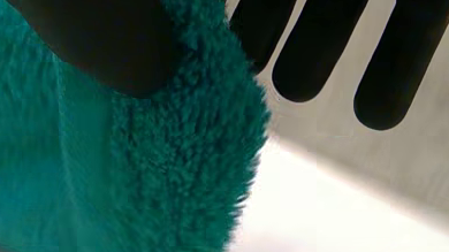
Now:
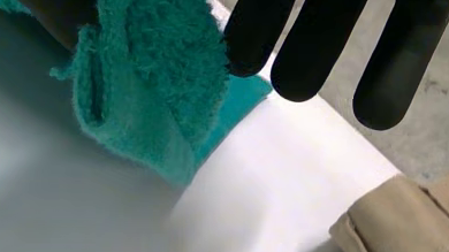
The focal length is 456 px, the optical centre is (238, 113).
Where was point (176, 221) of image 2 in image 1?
out of view
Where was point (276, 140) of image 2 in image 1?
out of view
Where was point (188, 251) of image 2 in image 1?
out of view
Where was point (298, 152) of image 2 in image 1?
out of view
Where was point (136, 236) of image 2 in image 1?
out of view
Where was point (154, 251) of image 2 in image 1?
out of view
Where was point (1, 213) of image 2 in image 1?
out of view
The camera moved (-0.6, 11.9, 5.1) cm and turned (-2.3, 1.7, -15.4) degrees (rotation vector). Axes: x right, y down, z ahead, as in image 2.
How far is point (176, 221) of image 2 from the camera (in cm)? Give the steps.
In image 1: out of view, so can't triangulate
Depth ~ 24.1 cm
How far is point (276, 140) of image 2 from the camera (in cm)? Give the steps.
In image 1: out of view, so can't triangulate
Depth ~ 39.3 cm
